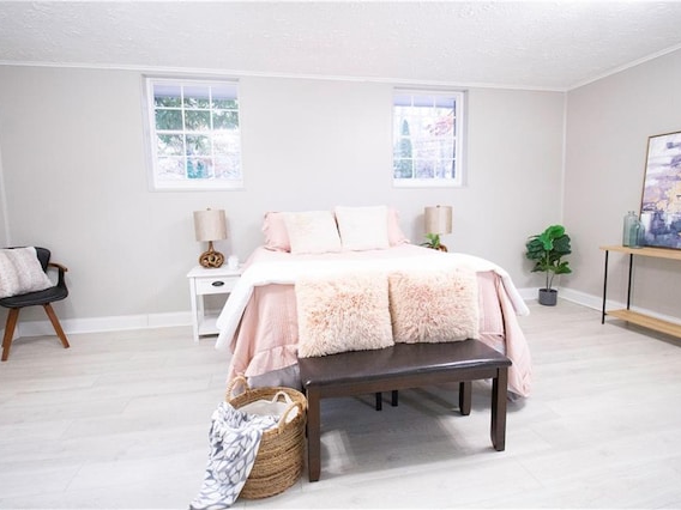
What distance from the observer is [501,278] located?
2.03 meters

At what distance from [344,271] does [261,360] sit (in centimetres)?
58

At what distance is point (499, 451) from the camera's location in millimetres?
1635

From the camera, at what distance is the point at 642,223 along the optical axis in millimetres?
3158

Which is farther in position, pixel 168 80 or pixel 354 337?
pixel 168 80

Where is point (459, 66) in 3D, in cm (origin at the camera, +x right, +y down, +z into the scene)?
(109, -173, 338)

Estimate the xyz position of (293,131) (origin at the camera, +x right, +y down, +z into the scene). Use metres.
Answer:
(-0.46, -1.21, 3.66)

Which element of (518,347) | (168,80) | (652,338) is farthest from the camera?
(168,80)

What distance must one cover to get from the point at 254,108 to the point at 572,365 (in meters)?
3.38

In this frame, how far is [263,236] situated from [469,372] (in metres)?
2.59

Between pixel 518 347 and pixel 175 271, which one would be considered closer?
pixel 518 347

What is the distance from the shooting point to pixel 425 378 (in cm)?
153

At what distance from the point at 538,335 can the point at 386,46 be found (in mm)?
2649

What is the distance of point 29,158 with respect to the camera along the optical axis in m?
3.29

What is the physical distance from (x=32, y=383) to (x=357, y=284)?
7.50 feet

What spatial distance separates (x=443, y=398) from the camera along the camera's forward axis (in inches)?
84.1

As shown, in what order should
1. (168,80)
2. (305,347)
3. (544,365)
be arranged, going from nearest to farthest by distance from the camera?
(305,347) < (544,365) < (168,80)

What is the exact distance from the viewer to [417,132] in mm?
4069

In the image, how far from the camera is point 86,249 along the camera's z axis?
344cm

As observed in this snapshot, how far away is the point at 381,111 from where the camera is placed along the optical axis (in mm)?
3793

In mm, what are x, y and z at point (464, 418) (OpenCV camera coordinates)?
(644, 847, 1913)

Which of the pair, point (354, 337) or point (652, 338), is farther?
point (652, 338)

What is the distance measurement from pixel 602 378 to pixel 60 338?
3.98 metres
